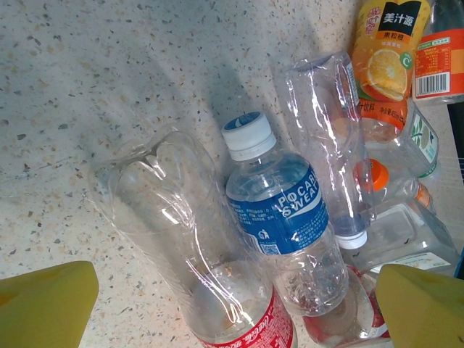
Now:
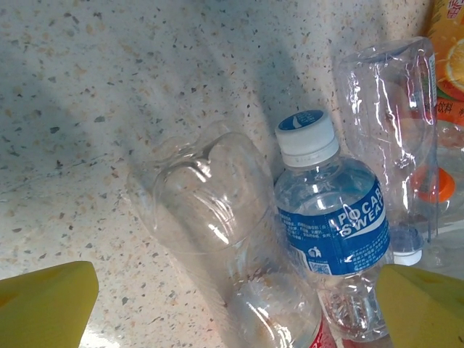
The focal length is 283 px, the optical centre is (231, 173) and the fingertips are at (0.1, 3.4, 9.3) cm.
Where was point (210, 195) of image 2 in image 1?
[158, 184]
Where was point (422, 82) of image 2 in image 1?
[343, 86]
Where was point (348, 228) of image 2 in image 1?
[288, 210]
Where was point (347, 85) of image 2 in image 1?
[287, 92]
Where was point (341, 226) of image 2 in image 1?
[281, 208]
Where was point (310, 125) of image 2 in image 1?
[249, 124]
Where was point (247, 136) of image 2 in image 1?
[194, 136]
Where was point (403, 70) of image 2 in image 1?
[329, 77]
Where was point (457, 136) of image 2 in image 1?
[383, 131]
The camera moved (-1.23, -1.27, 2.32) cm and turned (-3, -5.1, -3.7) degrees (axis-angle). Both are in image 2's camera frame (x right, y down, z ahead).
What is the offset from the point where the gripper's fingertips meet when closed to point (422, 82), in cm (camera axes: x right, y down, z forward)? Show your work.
Match in image 1: (343, 86)
Lens distortion: small
Without the rotation = (343, 86) rotated by (3, 5.1, 3.7) degrees = (382, 74)
Shift in x = 382 − 422 = -40 px
Pixels from centre = 382 − 231 = 151 px
Depth = (focal length × move right − pixels from centre × move ahead) / shift = (283 × (-1.23) − 151 × 2.32) / (-40) = (-348.09 − 350.32) / (-40) = -698.41 / (-40) = 17.5 cm
Right of the camera ≈ 12.0 cm
Down from the camera ≈ -5.7 cm
From the fingertips = (right, down, depth) − fingertips = (12.0, -5.7, 17.5) − (0.1, 3.4, 9.3) = (11.9, -9.1, 8.2) cm
Would closing now pinch that exact spot? no
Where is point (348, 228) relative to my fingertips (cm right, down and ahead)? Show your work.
Match in image 1: (288, 210)
Lens distortion: small
Without the rotation = (288, 210) rotated by (3, 5.1, 3.7) degrees = (312, 200)
Shift in x = 312 − 348 = -36 px
Pixels from centre = 312 − 231 = 81 px
Depth = (focal length × move right − pixels from centre × move ahead) / shift = (283 × (-1.23) − 81 × 2.32) / (-36) = (-348.09 − 187.92) / (-36) = -536.01 / (-36) = 14.9 cm
Right of the camera = (x − centre x) × depth / focal length = (348 − 231) × 14.9 / 283 = 6.2 cm
Down from the camera = (y − centre y) × depth / focal length = (228 − 173) × 14.9 / 283 = 2.9 cm
From the fingertips = (right, down, depth) − fingertips = (6.2, 2.9, 14.9) − (0.1, 3.4, 9.3) = (6.1, -0.5, 5.6) cm
Would closing now pinch that exact spot? no
